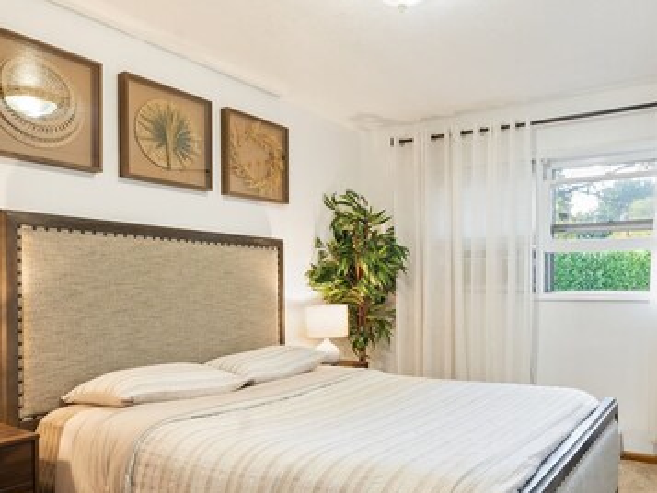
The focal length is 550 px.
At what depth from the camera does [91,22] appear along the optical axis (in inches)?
124

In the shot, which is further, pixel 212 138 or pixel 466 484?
pixel 212 138

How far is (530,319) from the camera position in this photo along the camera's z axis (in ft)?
12.4

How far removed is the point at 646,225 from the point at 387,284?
1.96 meters

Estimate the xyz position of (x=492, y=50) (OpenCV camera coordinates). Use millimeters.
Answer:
(959, -1133, 3170)

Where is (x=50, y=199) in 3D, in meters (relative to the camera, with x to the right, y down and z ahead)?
(-1.28, -0.21, 2.92)

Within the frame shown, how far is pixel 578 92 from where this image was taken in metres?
3.73

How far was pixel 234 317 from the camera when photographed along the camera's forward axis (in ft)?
11.7

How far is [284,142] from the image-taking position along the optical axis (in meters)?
4.13

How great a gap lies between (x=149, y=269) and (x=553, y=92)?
286 centimetres

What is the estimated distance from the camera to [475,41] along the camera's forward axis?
307cm

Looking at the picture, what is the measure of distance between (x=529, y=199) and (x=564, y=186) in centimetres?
32

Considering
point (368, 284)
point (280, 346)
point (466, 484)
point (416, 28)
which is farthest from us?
point (368, 284)

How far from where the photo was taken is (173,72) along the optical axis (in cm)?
350

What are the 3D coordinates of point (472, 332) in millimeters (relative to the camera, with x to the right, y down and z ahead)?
(1094, 652, 4029)

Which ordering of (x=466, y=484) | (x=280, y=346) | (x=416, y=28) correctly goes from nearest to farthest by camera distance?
(x=466, y=484) → (x=416, y=28) → (x=280, y=346)

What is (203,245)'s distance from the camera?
11.3ft

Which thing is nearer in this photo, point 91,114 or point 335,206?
point 91,114

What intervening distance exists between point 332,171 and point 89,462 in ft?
9.51

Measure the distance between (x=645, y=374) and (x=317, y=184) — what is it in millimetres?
2770

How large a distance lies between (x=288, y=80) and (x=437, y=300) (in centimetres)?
193

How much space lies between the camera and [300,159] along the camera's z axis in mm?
4317

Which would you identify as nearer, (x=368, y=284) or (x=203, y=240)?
(x=203, y=240)
